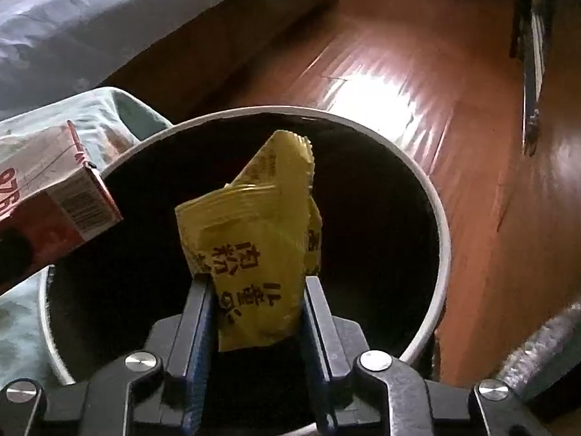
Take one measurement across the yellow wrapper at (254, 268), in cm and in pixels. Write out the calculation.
Real size: about 5.4 cm
Edge pixels: (242, 170), (264, 345)
Apparent size = sqrt((264 - 242)^2 + (345 - 170)^2) = 176 px
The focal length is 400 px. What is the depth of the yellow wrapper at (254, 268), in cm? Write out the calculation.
Depth = focal length * real size / apparent size = 400 * 5.4 / 176 = 12.3 cm
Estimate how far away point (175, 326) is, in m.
0.094
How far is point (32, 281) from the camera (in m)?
0.227
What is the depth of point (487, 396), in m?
0.062
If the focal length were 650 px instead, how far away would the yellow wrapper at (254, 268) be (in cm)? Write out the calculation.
Depth = focal length * real size / apparent size = 650 * 5.4 / 176 = 19.9 cm
